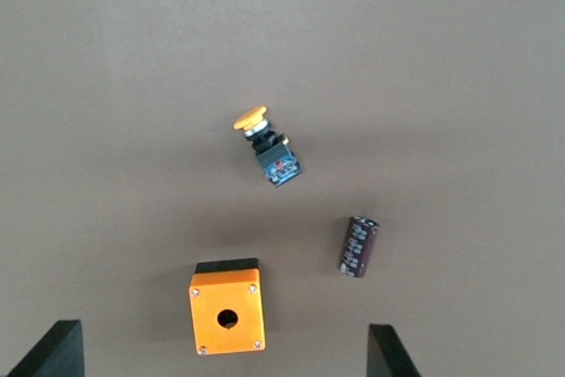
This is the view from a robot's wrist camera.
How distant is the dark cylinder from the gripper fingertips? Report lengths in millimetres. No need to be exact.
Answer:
377 millimeters
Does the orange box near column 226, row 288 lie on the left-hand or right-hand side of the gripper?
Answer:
left
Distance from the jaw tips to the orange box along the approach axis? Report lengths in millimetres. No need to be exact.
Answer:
318 millimeters
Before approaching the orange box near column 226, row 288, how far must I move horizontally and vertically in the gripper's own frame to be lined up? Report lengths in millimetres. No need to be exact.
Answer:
left by 22 millimeters, down by 109 millimeters
